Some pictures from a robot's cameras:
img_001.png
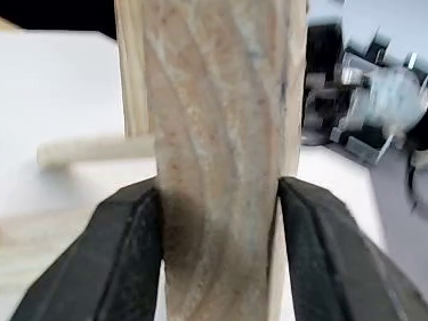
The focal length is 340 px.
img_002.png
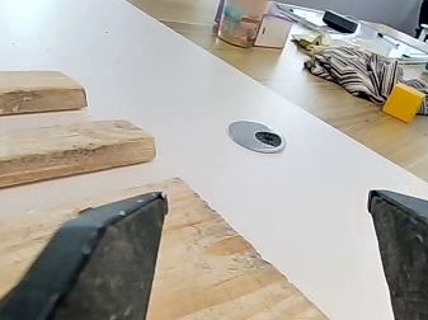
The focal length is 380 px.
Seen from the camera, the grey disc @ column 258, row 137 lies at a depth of 376 mm.
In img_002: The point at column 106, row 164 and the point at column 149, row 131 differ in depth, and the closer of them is the point at column 106, row 164.
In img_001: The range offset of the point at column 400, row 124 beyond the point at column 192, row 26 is 299 mm.
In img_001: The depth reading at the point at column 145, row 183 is 87 mm.
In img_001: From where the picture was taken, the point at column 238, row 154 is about 82 mm away.
